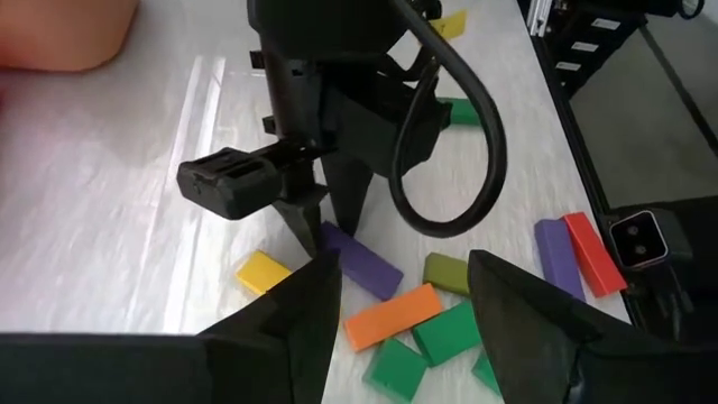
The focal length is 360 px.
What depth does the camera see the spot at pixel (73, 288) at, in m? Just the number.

0.247

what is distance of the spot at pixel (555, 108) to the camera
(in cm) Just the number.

42.8

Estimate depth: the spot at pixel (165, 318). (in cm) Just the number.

25.0

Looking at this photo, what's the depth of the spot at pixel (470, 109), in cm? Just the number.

37.7

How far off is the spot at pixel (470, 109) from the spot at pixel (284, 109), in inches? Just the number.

9.1

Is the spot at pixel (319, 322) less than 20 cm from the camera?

yes

